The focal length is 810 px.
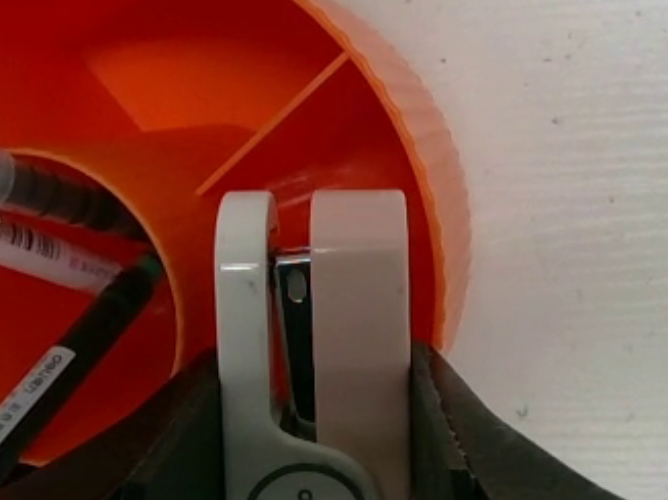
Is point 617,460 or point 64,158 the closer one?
point 64,158

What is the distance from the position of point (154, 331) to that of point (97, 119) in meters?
0.066

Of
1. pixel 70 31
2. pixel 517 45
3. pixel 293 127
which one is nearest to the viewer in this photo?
pixel 293 127

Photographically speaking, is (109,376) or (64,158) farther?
(109,376)

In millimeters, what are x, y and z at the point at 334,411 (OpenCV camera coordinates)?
(0, 26, 128)

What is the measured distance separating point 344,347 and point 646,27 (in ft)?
0.503

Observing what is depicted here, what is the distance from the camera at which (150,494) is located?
0.084 metres

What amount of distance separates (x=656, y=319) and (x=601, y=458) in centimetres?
4.8

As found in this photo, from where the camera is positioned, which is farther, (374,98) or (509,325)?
(509,325)

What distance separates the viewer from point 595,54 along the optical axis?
23.2 cm

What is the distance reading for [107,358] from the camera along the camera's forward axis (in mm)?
179

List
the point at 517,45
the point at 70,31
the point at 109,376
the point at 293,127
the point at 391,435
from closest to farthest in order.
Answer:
the point at 391,435
the point at 293,127
the point at 109,376
the point at 70,31
the point at 517,45

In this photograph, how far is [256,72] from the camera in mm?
229

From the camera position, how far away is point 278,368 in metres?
0.132

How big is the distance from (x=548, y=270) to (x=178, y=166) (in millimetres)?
131

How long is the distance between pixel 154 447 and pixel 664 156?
18.7 centimetres

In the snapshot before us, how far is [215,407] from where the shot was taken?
121 millimetres

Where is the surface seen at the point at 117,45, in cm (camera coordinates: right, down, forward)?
(-6.0, -5.6, 22.5)

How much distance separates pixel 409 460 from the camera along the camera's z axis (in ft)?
0.431

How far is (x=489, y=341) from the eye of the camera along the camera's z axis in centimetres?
25.4

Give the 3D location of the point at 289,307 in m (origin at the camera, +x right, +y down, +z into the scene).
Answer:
(-0.007, 0.009, 0.131)

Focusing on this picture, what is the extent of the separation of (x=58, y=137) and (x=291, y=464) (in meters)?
0.112

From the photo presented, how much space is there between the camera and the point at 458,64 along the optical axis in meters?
0.242
